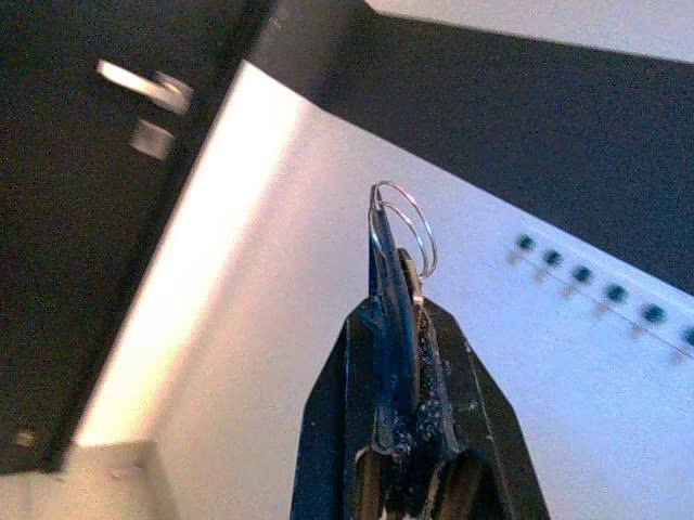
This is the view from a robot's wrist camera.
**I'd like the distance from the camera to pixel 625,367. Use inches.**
19.5 in

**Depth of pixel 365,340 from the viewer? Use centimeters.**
8.5 cm

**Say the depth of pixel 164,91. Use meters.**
0.796 m

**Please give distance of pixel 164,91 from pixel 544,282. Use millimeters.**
717 mm

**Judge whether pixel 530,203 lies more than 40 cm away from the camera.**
yes

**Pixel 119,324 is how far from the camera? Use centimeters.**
97.4 cm

